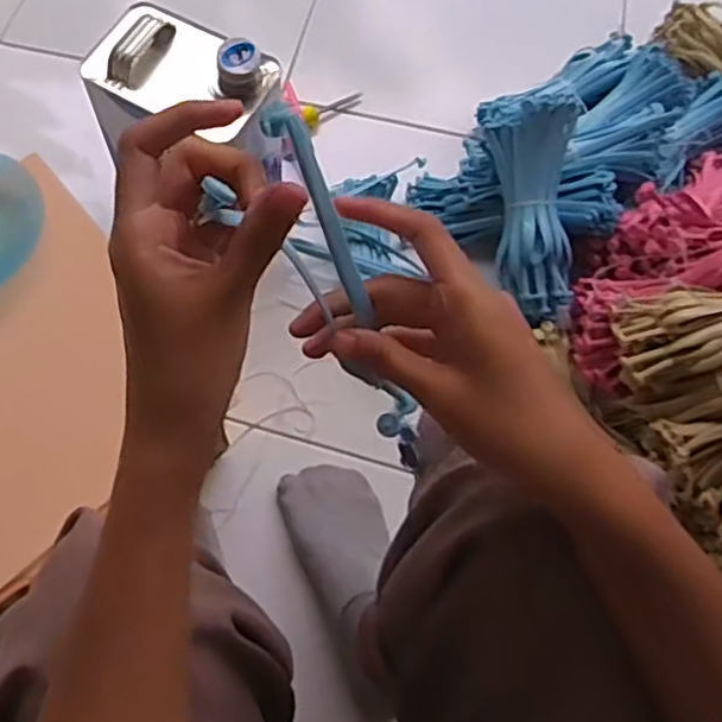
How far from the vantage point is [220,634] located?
34.6cm

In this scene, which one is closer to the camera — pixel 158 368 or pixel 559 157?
pixel 158 368

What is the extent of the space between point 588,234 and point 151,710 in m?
0.639

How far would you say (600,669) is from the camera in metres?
0.362

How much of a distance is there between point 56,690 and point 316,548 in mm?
426

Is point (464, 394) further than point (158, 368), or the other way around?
point (464, 394)

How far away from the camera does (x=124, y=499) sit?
0.920ft

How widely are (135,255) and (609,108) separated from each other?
0.724 metres

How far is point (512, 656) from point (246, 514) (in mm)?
410

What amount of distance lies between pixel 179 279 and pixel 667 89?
0.738 meters

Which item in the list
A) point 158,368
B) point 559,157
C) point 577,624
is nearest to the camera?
point 158,368

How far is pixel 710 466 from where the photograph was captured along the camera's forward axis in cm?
71.3

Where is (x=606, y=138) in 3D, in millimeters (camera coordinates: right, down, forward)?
(247, -235, 801)

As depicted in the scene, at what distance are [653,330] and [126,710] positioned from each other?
1.777ft

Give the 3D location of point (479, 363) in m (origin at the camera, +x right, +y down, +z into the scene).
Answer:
(0.043, -0.002, 0.313)

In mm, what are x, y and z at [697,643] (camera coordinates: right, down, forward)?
(120, 99, 336)

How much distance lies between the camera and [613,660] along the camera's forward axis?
362 mm

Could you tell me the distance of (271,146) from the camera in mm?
750

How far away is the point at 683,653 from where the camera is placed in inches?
13.42

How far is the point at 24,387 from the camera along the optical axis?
1.793 ft

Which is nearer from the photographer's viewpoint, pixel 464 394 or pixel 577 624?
pixel 464 394

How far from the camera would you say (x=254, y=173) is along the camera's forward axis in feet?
0.883

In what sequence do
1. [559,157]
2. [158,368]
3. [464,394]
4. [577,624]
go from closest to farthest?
[158,368]
[464,394]
[577,624]
[559,157]
